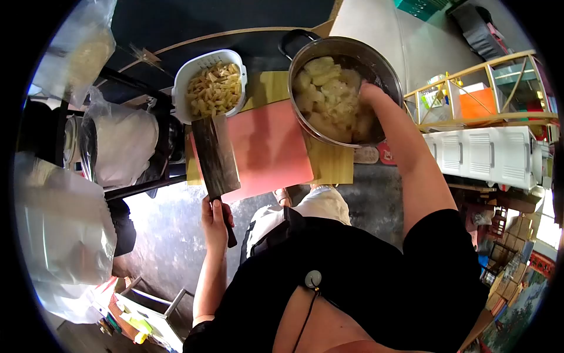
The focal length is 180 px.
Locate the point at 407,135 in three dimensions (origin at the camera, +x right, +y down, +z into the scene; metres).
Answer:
(0.227, -0.090, 0.291)

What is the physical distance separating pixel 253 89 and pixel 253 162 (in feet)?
0.863

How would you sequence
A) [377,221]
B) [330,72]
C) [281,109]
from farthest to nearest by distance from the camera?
[377,221]
[281,109]
[330,72]

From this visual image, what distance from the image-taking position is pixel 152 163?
1.559 ft

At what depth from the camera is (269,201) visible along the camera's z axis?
1.281m

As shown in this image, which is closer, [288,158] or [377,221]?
[288,158]

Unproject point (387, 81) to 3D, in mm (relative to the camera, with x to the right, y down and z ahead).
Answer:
(287, -299, 422)

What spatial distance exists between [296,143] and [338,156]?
0.481 ft

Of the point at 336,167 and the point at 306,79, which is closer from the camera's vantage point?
the point at 306,79

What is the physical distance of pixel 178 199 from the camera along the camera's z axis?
121.7cm

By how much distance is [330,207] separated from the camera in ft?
1.853

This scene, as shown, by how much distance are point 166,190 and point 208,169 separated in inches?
47.04

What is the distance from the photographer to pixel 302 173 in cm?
58.2

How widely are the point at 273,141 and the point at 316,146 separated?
142 millimetres

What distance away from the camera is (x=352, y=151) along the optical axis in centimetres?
58.1

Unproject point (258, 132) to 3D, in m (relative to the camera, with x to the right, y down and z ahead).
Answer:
(-0.104, -0.159, 0.561)

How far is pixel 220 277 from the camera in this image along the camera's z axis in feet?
1.074

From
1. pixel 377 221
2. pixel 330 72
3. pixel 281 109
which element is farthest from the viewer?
pixel 377 221

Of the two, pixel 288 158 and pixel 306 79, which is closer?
pixel 306 79

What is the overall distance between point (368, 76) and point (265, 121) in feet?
1.164

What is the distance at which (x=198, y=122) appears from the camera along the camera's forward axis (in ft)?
1.076

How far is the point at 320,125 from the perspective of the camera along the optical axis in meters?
0.490

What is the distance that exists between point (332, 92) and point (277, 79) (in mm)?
203
